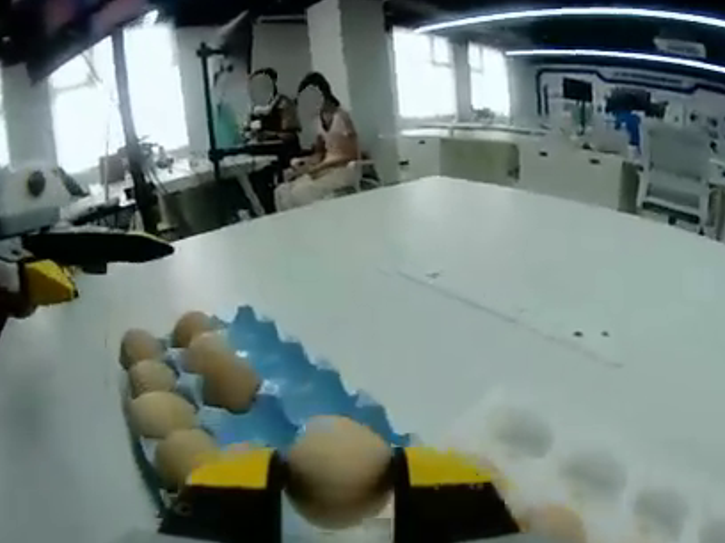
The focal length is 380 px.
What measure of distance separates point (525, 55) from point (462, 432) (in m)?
7.77

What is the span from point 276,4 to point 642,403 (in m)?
5.17

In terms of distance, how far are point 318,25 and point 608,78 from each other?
16.869 ft

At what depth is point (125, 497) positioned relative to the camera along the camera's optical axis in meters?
0.18

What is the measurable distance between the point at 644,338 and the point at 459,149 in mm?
2955

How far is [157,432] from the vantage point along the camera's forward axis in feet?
0.62

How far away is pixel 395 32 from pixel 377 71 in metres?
1.56

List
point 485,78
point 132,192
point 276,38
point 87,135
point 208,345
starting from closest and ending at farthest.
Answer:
point 208,345
point 132,192
point 87,135
point 276,38
point 485,78

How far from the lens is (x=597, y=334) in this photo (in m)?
0.32

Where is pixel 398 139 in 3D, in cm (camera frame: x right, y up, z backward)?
(35.6, 125.5, -338.1)

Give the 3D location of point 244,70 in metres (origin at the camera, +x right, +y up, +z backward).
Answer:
(-0.542, 0.954, -1.509)

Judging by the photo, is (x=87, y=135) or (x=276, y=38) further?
(x=276, y=38)

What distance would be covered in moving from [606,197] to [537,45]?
202.70 inches

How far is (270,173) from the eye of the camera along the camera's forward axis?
2.28m

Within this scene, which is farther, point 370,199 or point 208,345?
point 370,199

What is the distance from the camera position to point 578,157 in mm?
2043

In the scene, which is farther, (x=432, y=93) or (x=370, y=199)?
(x=432, y=93)

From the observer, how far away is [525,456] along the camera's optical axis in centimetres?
17.5

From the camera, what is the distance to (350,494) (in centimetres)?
9.4

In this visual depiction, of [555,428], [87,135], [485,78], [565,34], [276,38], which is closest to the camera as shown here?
[555,428]

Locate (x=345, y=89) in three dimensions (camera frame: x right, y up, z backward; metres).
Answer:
(-0.167, 2.054, -3.854)

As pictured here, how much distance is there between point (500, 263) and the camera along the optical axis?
1.605 ft

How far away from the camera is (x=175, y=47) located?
3346mm
